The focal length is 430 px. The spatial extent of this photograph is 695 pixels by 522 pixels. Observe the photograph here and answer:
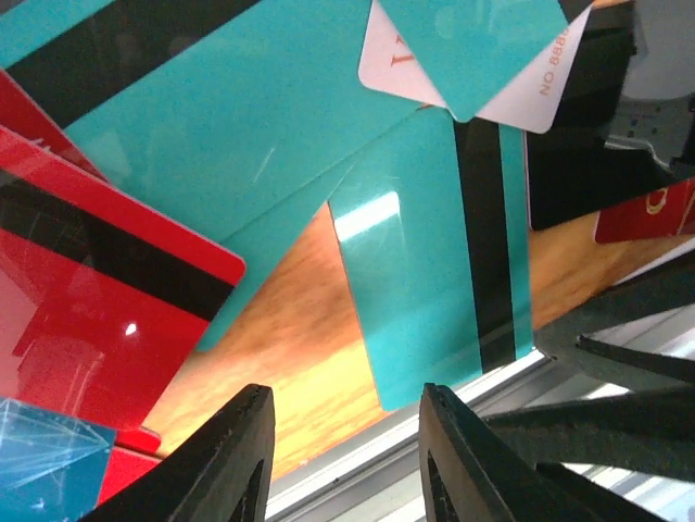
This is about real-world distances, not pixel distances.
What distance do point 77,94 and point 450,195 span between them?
0.084 m

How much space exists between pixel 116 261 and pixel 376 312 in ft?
0.212

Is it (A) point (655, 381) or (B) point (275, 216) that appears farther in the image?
(A) point (655, 381)

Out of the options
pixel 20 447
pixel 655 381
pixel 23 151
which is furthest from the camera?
pixel 655 381

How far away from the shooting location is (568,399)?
0.519 ft

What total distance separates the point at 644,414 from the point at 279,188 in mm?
87

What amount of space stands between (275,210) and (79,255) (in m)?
0.041

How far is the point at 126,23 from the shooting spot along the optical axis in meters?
0.077

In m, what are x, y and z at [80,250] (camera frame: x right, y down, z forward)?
(-0.054, -0.001, 0.087)

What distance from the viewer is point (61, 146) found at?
0.081m

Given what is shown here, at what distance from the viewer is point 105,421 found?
0.103 meters

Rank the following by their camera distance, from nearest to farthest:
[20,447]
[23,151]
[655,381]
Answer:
[23,151]
[20,447]
[655,381]

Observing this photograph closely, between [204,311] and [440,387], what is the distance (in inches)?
2.19

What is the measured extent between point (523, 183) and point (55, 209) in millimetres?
111

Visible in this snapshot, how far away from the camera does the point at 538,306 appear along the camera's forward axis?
134 millimetres

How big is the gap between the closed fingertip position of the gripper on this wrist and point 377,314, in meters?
0.030

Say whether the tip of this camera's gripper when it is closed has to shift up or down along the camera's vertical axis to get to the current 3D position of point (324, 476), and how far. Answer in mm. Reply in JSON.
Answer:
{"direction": "down", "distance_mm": 47}

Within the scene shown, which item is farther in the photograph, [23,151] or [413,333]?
[413,333]

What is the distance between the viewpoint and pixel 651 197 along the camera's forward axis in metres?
0.129

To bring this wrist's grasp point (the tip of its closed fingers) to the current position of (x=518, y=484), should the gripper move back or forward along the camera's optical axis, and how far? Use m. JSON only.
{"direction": "back", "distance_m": 0.040}

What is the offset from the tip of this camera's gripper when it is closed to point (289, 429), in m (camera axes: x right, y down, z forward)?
(-0.017, 0.016, 0.028)

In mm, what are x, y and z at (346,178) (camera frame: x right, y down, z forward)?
(1, -19, 100)

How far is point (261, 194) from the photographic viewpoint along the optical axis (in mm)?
95

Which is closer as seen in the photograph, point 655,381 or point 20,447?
point 20,447

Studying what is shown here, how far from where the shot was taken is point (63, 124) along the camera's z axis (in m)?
0.080

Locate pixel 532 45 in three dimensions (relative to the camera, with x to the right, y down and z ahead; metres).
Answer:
(0.045, -0.051, 0.100)

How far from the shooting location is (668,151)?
124mm
